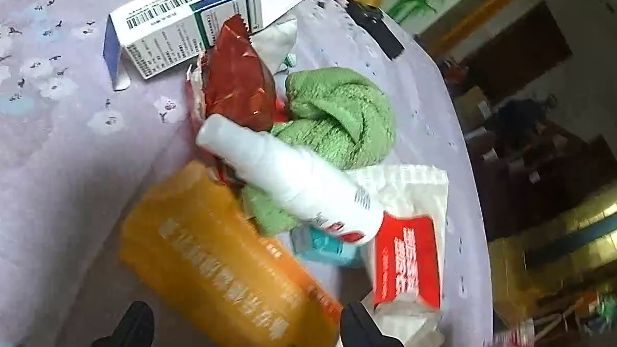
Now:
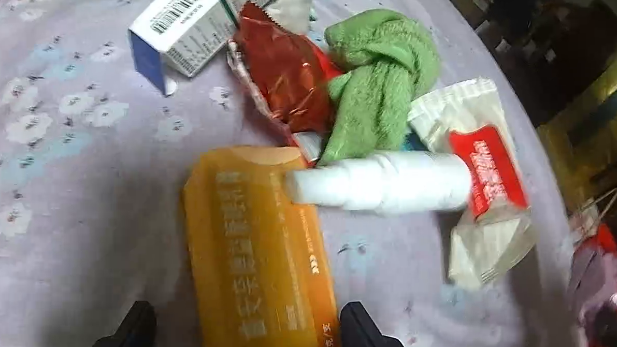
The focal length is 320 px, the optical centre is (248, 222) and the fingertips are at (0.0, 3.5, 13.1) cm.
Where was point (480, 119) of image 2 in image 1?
[418, 207]
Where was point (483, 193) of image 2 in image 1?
[394, 282]
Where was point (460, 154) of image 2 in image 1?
[384, 236]
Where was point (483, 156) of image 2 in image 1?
[406, 245]
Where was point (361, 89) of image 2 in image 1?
[294, 140]
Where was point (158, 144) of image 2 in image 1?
[87, 131]
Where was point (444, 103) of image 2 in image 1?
[386, 181]
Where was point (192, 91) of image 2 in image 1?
[140, 93]
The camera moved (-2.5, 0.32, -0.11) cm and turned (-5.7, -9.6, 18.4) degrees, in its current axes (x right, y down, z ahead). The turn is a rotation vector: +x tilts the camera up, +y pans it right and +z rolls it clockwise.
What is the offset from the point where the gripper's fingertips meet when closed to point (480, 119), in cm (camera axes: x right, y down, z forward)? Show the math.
In image 1: (418, 207)
Lens distortion: too large to triangulate
Depth by eye ≈ 14.9 cm
Right of the camera ≈ 14.2 cm
Down from the camera ≈ -6.3 cm
Offset = (right, down, depth) - fingertips = (14.2, -6.3, 14.9) - (0.0, 3.5, 13.1) = (14.2, -9.8, 1.8) cm
Would closing now pinch that exact spot? no
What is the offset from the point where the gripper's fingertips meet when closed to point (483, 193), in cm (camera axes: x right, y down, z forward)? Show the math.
In image 1: (394, 282)
Lens distortion: too large to triangulate
Depth by eye ≈ 14.0 cm
Right of the camera ≈ 12.9 cm
Down from the camera ≈ -1.6 cm
Offset = (right, down, depth) - fingertips = (12.9, -1.6, 14.0) - (0.0, 3.5, 13.1) = (12.9, -5.1, 0.9) cm
Would closing now pinch that exact spot? no
